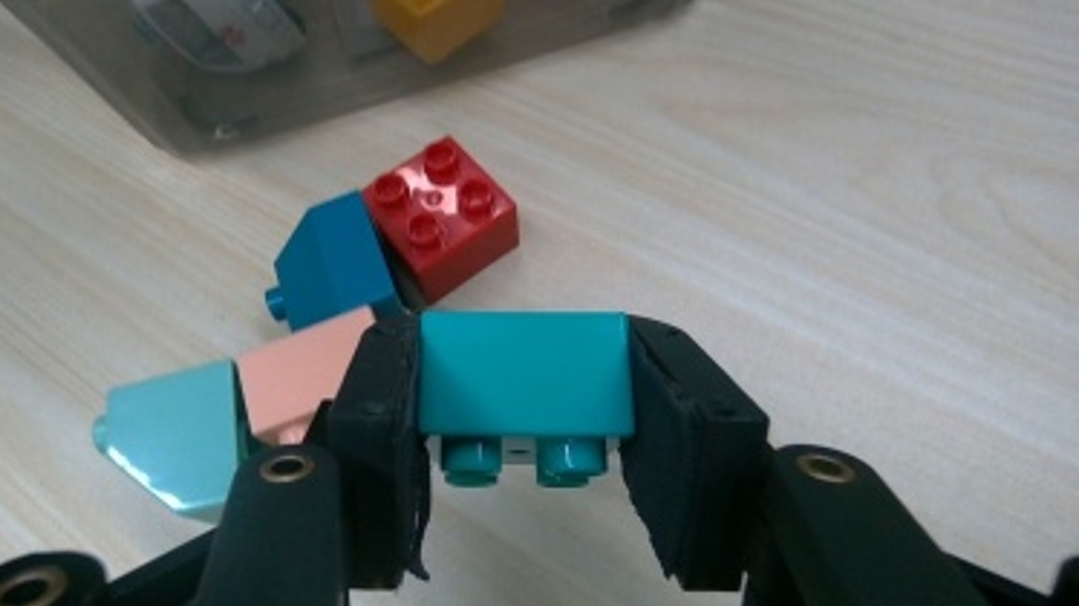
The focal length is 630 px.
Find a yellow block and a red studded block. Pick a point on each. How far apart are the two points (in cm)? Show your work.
Yellow block: at (434, 12), depth ≈ 17.6 cm
Red studded block: at (442, 214), depth ≈ 16.1 cm
Gap in the image plane ≈ 6.0 cm
Depth gap = 17.6 - 16.1 = 1.5 cm
Straight-line distance = sqrt(gap in the image plane^2 + depth gap^2) = sqrt(6.0^2 + 1.5^2) = 6.2 cm
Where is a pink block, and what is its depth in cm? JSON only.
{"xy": [289, 373], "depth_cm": 13.4}
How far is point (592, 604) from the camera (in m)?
0.14
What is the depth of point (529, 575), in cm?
14.1
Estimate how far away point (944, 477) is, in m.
0.14
